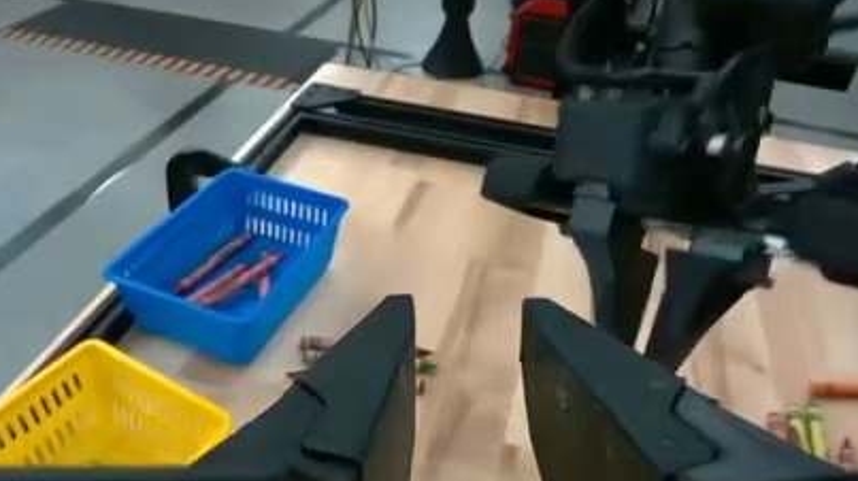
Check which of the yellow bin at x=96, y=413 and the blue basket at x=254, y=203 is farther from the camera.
blue basket
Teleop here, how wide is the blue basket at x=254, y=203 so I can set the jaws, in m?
0.152
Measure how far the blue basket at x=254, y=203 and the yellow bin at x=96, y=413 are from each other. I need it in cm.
21.1
